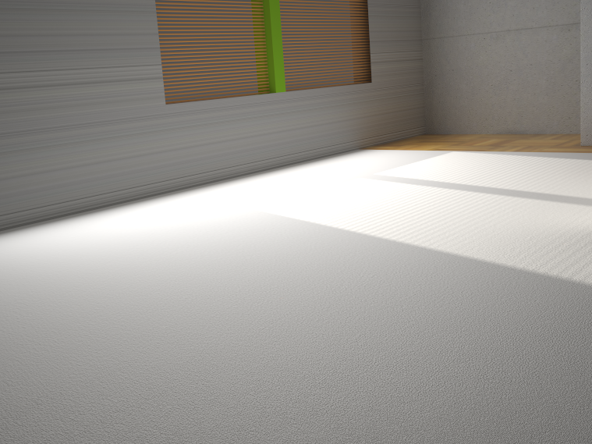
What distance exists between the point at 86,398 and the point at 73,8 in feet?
10.9

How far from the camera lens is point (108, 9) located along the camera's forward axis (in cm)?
466

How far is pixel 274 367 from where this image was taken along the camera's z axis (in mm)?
1979

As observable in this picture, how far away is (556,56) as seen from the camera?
7.04m

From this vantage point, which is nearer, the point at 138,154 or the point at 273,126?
the point at 138,154

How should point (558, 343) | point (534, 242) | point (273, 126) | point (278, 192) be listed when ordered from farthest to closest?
point (273, 126) > point (278, 192) > point (534, 242) > point (558, 343)

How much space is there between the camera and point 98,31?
4622mm

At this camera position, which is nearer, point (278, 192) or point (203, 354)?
point (203, 354)

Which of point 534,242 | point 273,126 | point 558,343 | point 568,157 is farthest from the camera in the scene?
point 273,126

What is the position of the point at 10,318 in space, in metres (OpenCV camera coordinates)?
(-1.07, 0.36, 2.55)

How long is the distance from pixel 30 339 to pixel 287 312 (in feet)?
2.89

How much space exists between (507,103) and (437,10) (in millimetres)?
1317

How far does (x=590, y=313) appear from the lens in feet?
7.35

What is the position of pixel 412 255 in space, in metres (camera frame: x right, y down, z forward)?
(0.51, 0.14, 3.04)

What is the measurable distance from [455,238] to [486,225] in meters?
0.30

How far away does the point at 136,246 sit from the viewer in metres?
3.56

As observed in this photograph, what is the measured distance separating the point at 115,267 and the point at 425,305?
1.50 meters

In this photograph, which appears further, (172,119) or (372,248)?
(172,119)

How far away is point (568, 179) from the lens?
4.60 metres

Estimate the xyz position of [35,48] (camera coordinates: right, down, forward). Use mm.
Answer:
(-1655, -1100, 4276)

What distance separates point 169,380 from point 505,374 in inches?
35.8

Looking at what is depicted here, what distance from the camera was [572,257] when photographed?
285 centimetres

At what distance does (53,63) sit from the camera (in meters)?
4.38
